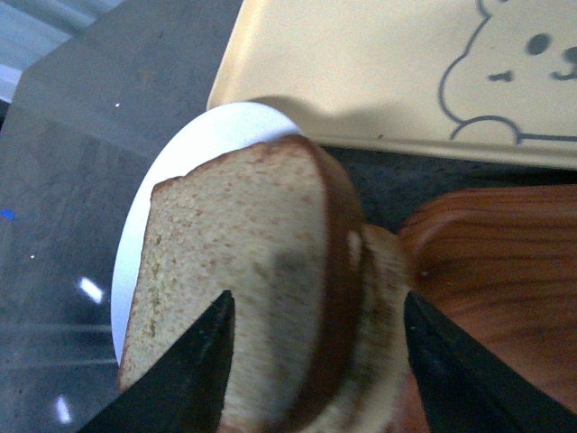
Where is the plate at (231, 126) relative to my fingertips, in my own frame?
Left 46 mm; up 6 mm; forward 156 mm.
